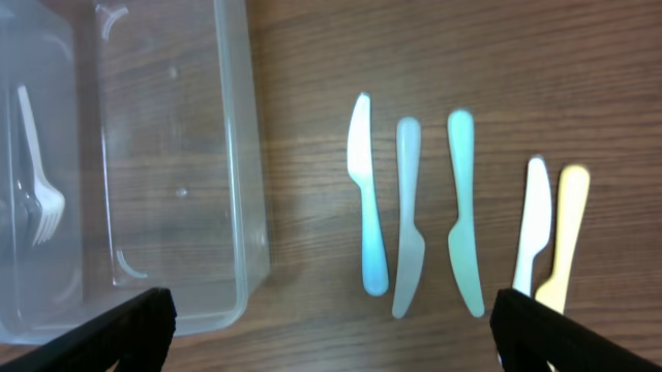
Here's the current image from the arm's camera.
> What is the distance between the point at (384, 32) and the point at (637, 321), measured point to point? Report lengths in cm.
32.2 centimetres
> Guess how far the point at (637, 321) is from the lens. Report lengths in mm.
268 millimetres
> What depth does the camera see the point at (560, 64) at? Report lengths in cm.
28.7 centimetres
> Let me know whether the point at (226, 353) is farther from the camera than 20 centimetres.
yep
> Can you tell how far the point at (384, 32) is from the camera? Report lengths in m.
0.308 metres
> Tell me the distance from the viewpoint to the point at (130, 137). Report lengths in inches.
13.1 inches
